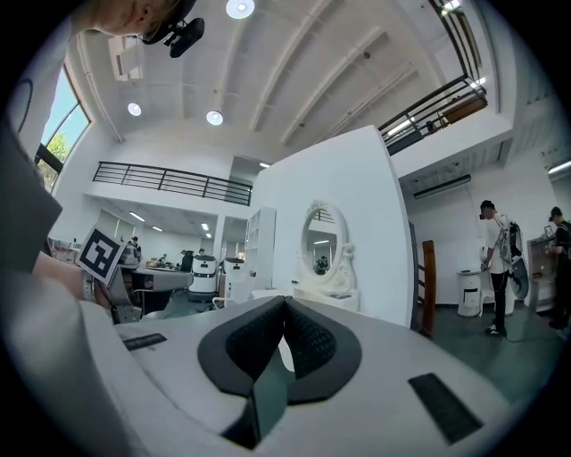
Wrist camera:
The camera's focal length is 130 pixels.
From the camera's viewpoint, is pixel [207, 252] closer in than pixel [359, 190]?
No
Estimate the real-world distance between pixel [186, 188] and pixel [343, 183]. Use cm.
446.7cm
How far off is pixel [357, 220] from whoever took this picture? Use cm.
84.2cm
Along the viewing direction, how far away is pixel [332, 245]? Use cm.
102.7cm
what depth is pixel [186, 188] at
Use cm.
357.0cm
Depth reading at pixel [343, 183]? Use cm.
100.1cm
What's the as-the-crow-flies distance from pixel [357, 220] to pixel [359, 190]? Use cm.
21.0cm
